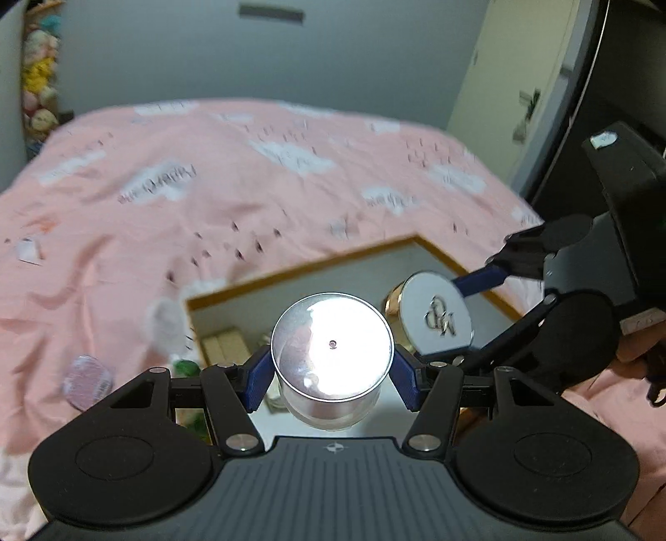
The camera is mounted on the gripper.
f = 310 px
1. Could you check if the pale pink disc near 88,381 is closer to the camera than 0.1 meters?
No.
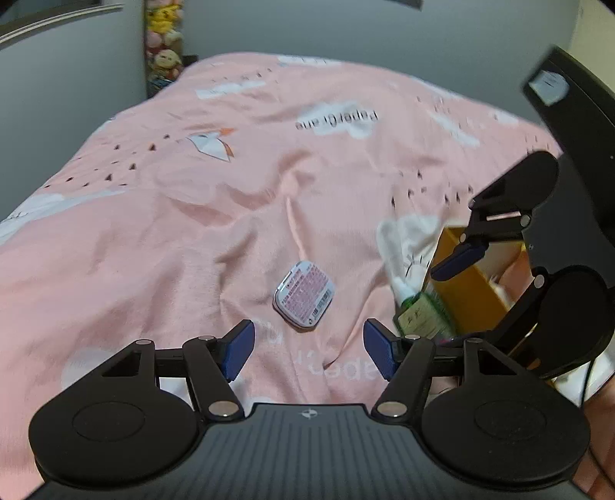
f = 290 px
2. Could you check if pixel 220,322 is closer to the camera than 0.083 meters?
No.
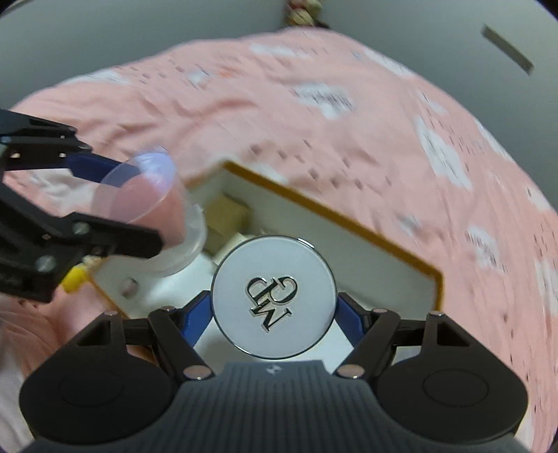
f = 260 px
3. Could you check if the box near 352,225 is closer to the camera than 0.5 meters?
Yes.
